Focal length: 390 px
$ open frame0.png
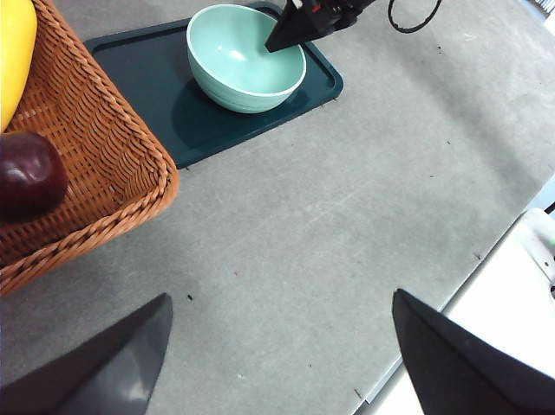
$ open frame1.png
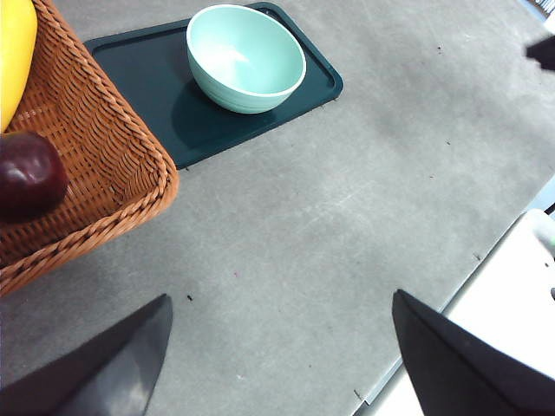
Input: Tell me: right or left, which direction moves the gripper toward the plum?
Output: left
